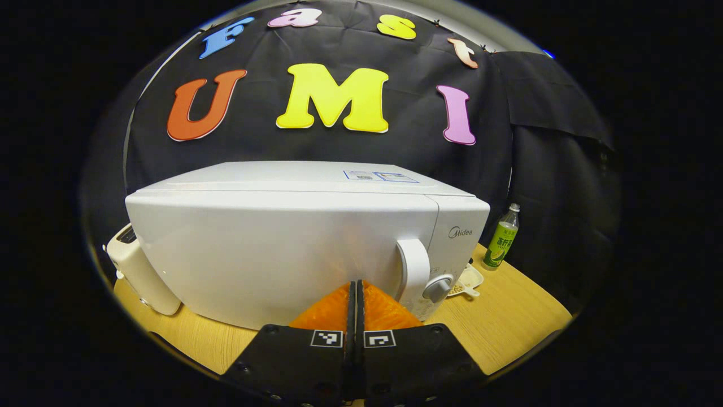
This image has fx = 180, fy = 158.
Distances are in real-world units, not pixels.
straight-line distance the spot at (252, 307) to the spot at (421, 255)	18 cm
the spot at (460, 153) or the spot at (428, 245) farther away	the spot at (460, 153)
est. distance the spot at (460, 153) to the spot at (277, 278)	72 cm
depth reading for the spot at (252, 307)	14 cm
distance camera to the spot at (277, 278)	13 cm
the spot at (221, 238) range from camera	11 cm
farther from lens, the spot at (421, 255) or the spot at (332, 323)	the spot at (421, 255)
